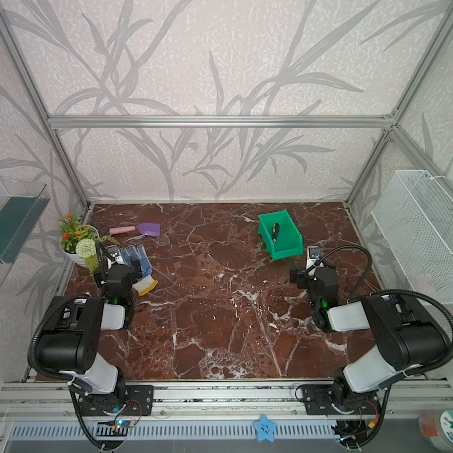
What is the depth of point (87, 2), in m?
0.729
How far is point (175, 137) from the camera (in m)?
1.036
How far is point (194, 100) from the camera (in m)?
0.936
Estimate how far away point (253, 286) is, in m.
0.976
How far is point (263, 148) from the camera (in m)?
1.081
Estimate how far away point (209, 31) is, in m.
0.779
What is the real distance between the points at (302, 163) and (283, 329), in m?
0.657
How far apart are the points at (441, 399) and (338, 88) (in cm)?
96.3
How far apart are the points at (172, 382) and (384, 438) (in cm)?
56.1
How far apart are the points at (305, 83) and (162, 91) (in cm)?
46.2
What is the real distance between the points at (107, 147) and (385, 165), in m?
1.057
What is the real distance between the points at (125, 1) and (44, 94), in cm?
38.7
